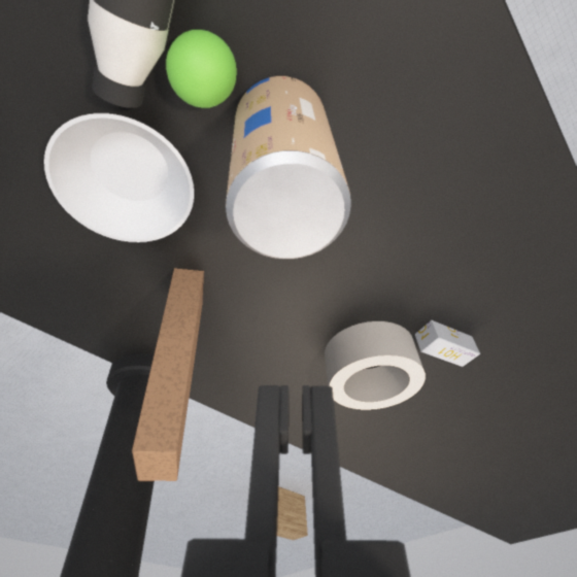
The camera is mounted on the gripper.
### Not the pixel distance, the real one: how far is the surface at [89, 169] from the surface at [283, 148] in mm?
194

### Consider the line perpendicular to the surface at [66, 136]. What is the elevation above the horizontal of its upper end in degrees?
34

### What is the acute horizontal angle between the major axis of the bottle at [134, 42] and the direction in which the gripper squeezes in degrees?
65

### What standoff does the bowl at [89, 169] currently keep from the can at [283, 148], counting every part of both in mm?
37

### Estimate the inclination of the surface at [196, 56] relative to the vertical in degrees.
55

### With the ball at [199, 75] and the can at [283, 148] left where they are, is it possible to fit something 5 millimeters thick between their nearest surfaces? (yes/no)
Yes.

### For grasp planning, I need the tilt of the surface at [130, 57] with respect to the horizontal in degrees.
27

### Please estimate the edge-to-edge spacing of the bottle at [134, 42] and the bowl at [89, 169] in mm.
8

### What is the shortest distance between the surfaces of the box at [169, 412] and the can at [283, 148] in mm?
128

